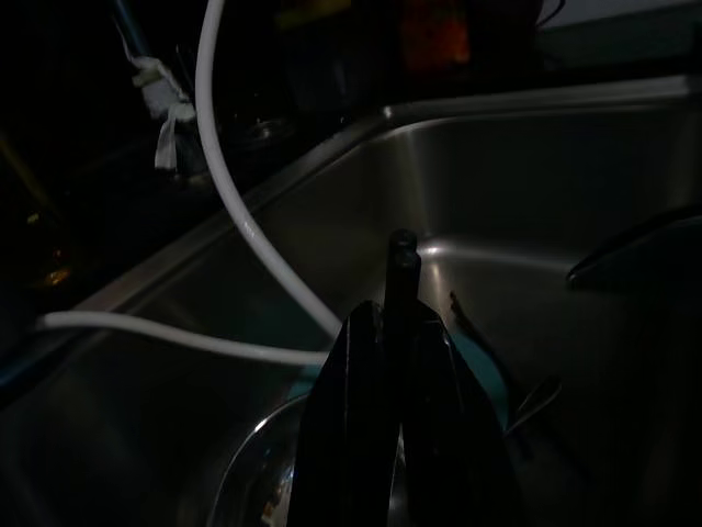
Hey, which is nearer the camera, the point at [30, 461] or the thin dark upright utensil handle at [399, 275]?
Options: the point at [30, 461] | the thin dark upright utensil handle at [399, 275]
the thin dark upright utensil handle at [399, 275]

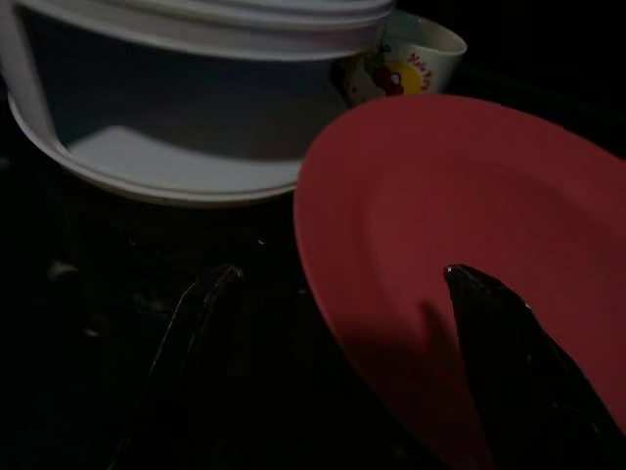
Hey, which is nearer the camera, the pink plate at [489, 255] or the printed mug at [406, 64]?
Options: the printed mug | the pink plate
the pink plate

